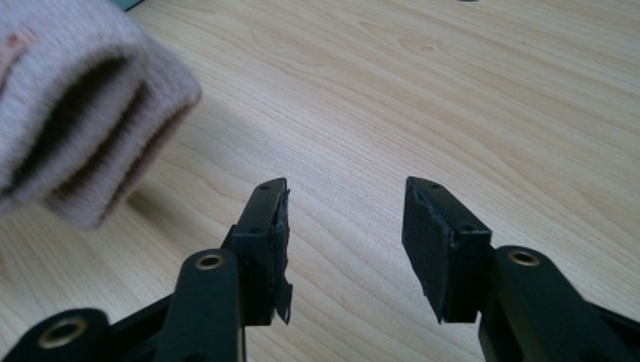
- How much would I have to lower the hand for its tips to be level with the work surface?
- I'd estimate 7.5 cm.
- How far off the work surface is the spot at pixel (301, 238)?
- It's 0.0 cm up.
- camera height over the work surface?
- It's 17.6 cm up.
